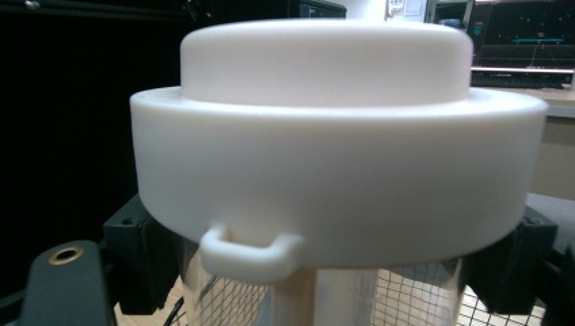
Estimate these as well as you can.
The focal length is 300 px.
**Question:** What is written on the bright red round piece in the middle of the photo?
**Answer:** The round piece is white, not red, and no writing can be seen on it.

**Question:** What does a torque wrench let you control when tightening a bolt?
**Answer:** It lets you control how much turning force is applied to the bolt.

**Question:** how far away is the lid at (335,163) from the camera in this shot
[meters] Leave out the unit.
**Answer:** 0.04

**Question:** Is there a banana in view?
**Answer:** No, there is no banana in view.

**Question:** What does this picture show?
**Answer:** A close-up of a round, stepped white lid-like piece with a small loop on its front, sitting above a clear cylinder between black gripper parts, with a screen in the background.

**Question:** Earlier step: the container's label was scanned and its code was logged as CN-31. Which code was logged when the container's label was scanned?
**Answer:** CN-31

